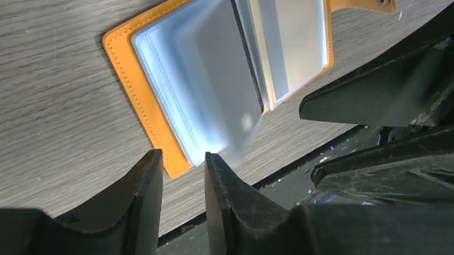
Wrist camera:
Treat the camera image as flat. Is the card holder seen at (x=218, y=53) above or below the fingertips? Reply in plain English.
The card holder seen at (x=218, y=53) appears above the fingertips in the camera image.
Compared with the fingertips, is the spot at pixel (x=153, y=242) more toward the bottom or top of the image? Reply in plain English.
The spot at pixel (x=153, y=242) is nearer the bottom of the image than the fingertips.
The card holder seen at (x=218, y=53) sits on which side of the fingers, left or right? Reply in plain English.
I'd say right.
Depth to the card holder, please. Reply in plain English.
Roughly 19.4 centimetres.
